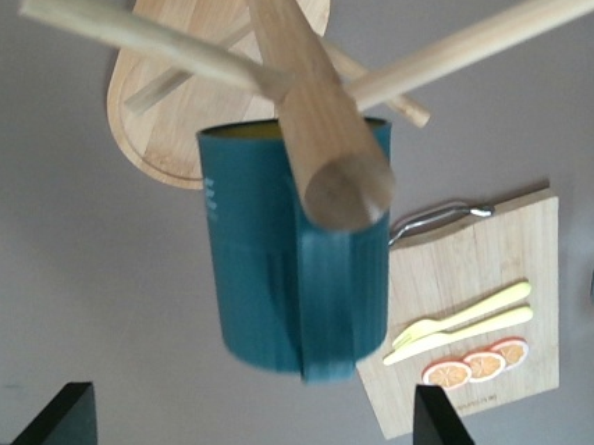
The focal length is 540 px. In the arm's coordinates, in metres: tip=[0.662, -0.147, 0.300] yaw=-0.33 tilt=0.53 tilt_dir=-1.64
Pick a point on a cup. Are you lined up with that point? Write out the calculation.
Cup: at (284, 248)
Going straight down, the gripper lands at: (239, 291)
Gap right in the image ~ 0.017 m
Gap up in the image ~ 0.024 m
Image right, in the arm's axes = (cos(yaw), sin(yaw)) = (cos(-0.33), sin(-0.33)) = (0.946, -0.324)
Image up, in the arm's axes = (-sin(yaw), cos(yaw)) = (0.324, 0.946)
Move = gap right * image right + gap up * image up = 0.017 * (0.946, -0.324) + 0.024 * (0.324, 0.946) = (0.024, 0.017) m
Target = tip + move = (0.662, -0.147) + (0.024, 0.017) = (0.686, -0.130) m
Length of the move = sqrt(0.024**2 + 0.017**2) = 0.029 m
Lined up (within 0.02 m)? 0.029 >= 0.02, so no
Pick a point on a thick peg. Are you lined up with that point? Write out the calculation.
Thick peg: at (330, 143)
Going straight down, the gripper lands at: (239, 291)
Gap right in the image ~ 0.025 m
Gap up in the image ~ 0.082 m
Image right, in the arm's axes = (cos(yaw), sin(yaw)) = (cos(-0.33), sin(-0.33)) = (0.946, -0.324)
Image up, in the arm's axes = (-sin(yaw), cos(yaw)) = (0.324, 0.946)
Move = gap right * image right + gap up * image up = 0.025 * (0.946, -0.324) + 0.082 * (0.324, 0.946) = (0.050, 0.069) m
Target = tip + move = (0.662, -0.147) + (0.050, 0.069) = (0.712, -0.078) m
Length of the move = sqrt(0.050**2 + 0.069**2) = 0.085 m
Lined up (within 0.02 m)? 0.085 >= 0.02, so no
